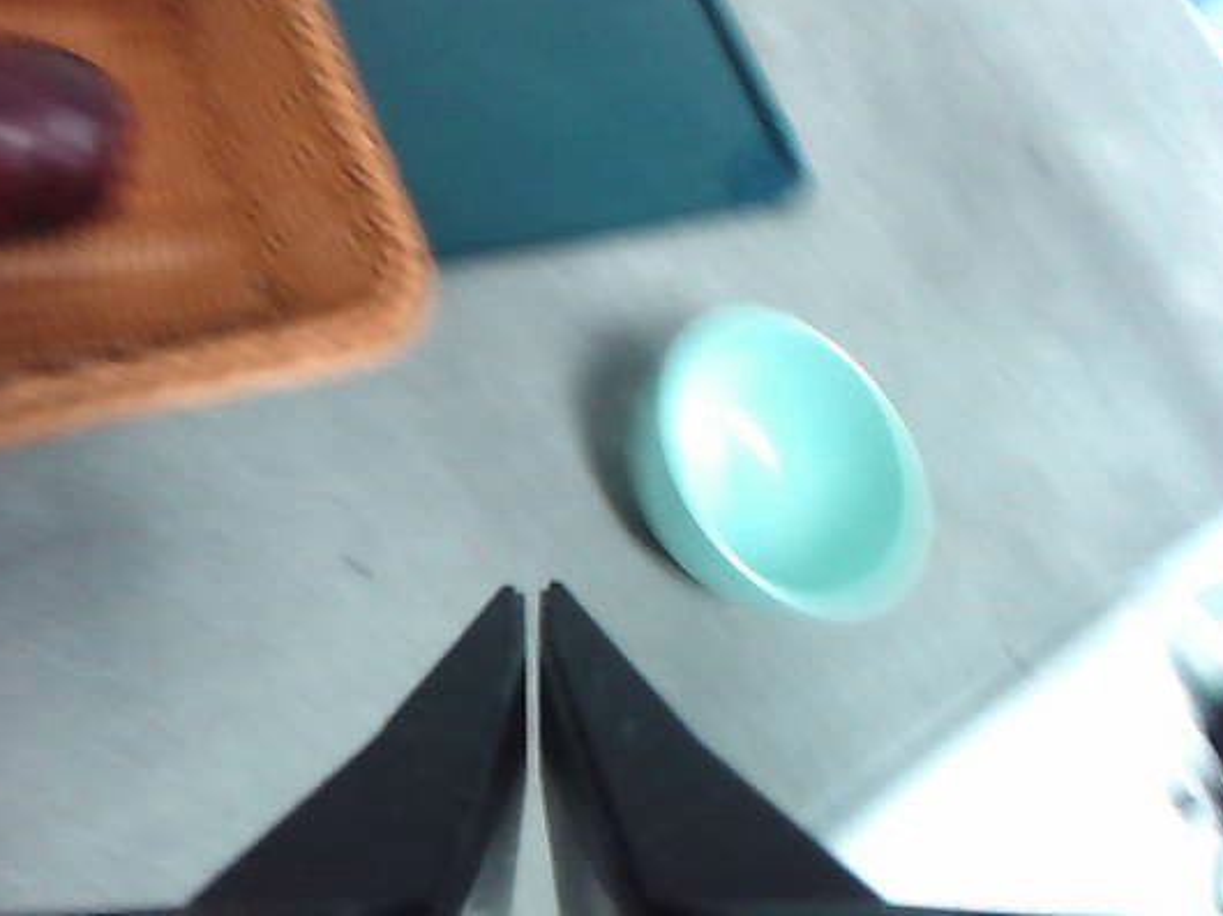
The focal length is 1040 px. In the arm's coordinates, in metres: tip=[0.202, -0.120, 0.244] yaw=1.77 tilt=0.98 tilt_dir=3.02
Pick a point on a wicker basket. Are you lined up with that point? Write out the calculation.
Wicker basket: at (257, 259)
Spot straight below the gripper: (198, 848)
Offset right in the picture ≈ -0.014 m (measured parallel to the ground, though from here the point appears right of the landing spot)
Offset up in the picture ≈ 0.188 m
Picture right, in the arm's axes = (cos(yaw), sin(yaw)) = (cos(1.77), sin(1.77)) = (-0.198, 0.980)
Picture up, in the arm's axes = (-sin(yaw), cos(yaw)) = (-0.980, -0.198)
Move = offset right * picture right + offset up * picture up = -0.014 * (-0.198, 0.980) + 0.188 * (-0.980, -0.198) = (-0.181, -0.051) m
New position = tip + move = (0.202, -0.120) + (-0.181, -0.051) = (0.021, -0.171) m
Length of the move = sqrt((-0.181)^2 + (-0.051)^2) = 0.188 m
Lined up (within 0.02 m)? 0.188 >= 0.02, so no
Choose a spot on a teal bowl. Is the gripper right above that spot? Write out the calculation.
Teal bowl: at (776, 464)
Spot straight below the gripper: (198, 848)
Offset right in the picture ≈ 0.223 m
Offset up in the picture ≈ 0.164 m
Picture right, in the arm's axes = (cos(yaw), sin(yaw)) = (cos(1.77), sin(1.77)) = (-0.198, 0.980)
Picture up, in the arm's axes = (-sin(yaw), cos(yaw)) = (-0.980, -0.198)
Move = offset right * picture right + offset up * picture up = 0.223 * (-0.198, 0.980) + 0.164 * (-0.980, -0.198) = (-0.205, 0.186) m
New position = tip + move = (0.202, -0.120) + (-0.205, 0.186) = (-0.003, 0.066) m
Length of the move = sqrt((-0.205)^2 + 0.186^2) = 0.277 m
Lined up (within 0.02 m)? 0.277 >= 0.02, so no
